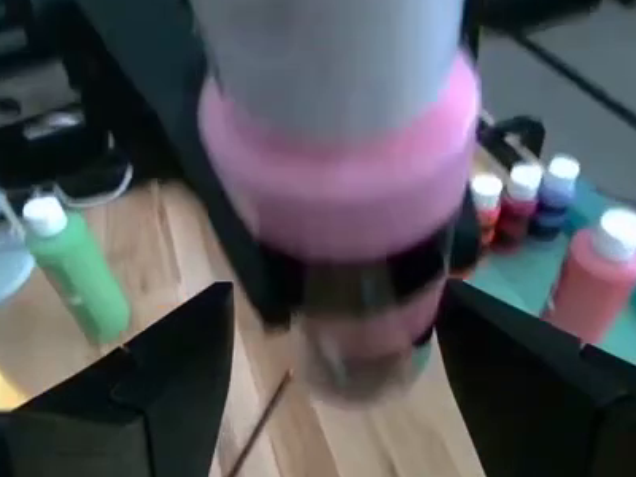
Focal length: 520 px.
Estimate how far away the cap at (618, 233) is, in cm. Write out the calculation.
Actual span ≈ 3.6 cm
Endpoints: (607, 257), (630, 210)
Span in pixels = sqrt((630 - 607)^2 + (257 - 210)^2) = 52 px
Distance = focal length * actual span / span in pixels = 520 * 3.6 / 52 = 36.0 cm
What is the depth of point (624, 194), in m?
1.710
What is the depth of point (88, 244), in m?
0.435
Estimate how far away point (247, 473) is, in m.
0.407
